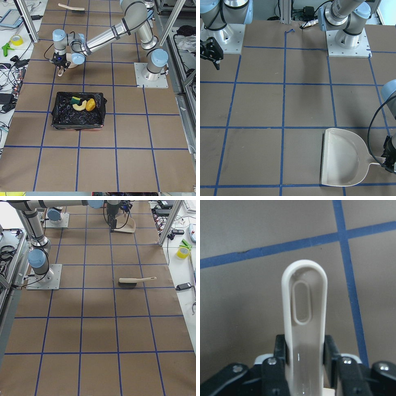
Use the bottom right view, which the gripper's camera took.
**Pixel (363, 210) closer than 53 centimeters to the lens?**
yep

**At what distance from the camera does the dustpan handle near (304, 302) appear? Give it in cm.**
about 15.2 centimeters

**pixel (332, 313) further than 10 centimeters from cam**
yep

**how far between pixel (347, 382) and the dustpan handle near (304, 302)
Give it in cm.**
about 7.6 centimeters

**Find the depth of pixel (285, 289). Give it in cm.**
about 12.8 centimeters

